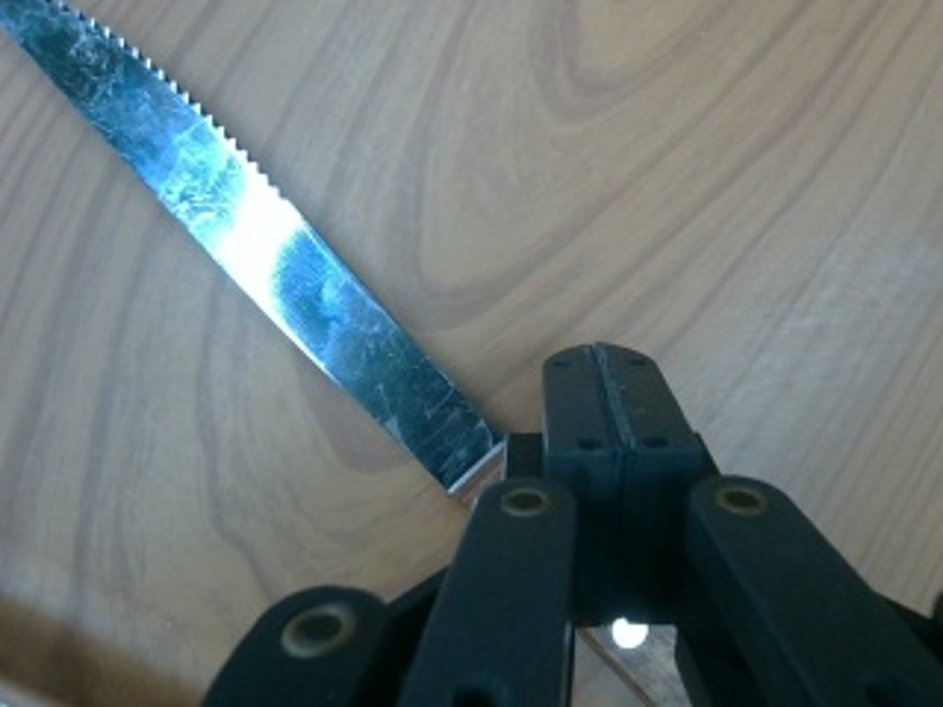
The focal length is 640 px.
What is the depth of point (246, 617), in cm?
10.8
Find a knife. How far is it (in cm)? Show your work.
Location: (254, 243)
Opposite edges: (212, 255), (279, 193)
Size in the image = sqrt((279 - 212)**2 + (255 - 193)**2) = 91 px
Real size ~ 1.5 cm
Depth = focal length * real size / size in the image = 640 * 1.5 / 91 = 10.5 cm
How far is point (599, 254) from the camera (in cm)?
11.5
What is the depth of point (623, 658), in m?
0.098
